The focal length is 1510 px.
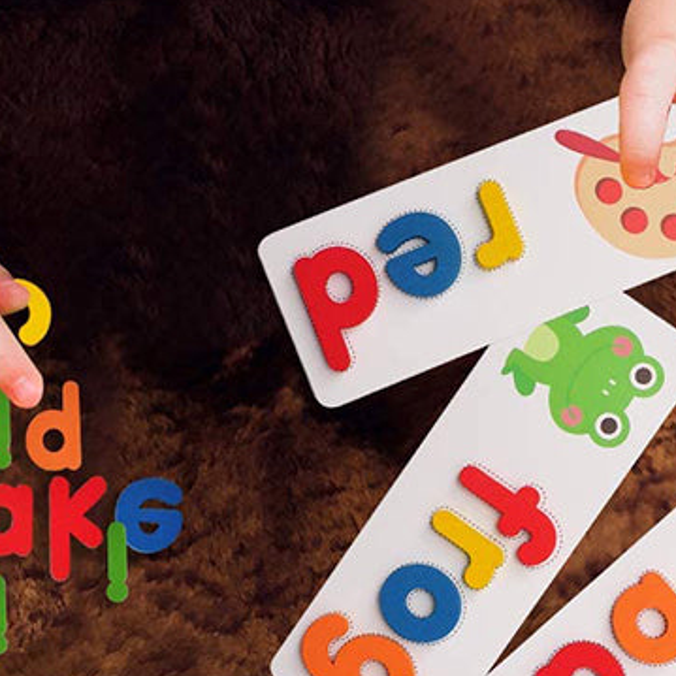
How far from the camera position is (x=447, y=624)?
2.41 feet

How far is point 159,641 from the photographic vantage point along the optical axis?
729 millimetres

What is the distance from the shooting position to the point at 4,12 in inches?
29.7

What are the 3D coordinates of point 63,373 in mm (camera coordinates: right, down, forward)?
(-133, 17, 738)

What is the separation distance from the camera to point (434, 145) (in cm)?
76

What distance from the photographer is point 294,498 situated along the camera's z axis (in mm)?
739

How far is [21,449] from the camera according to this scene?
74 centimetres

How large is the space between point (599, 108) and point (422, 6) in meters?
0.10

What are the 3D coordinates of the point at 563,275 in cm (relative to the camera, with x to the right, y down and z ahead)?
(11, -3, 74)

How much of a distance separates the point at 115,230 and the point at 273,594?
19 cm

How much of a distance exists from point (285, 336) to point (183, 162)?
0.10 metres

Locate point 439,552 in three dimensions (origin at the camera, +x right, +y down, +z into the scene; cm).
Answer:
(5, 10, 74)

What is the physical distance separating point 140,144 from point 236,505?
0.61 ft

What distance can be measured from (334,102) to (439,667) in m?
0.28

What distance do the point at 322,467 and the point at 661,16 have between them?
0.27m

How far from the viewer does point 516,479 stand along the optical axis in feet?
2.42

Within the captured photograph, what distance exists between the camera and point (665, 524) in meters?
0.74

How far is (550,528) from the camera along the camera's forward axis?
732 millimetres
